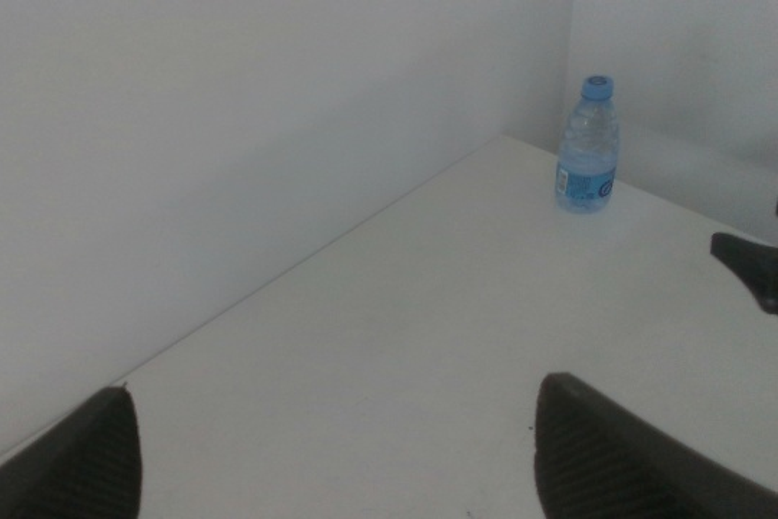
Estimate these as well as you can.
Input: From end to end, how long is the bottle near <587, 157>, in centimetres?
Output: I'd put the bottle near <587, 157> at 16.9 cm.
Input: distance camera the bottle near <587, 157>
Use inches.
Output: It's 29.6 in away.
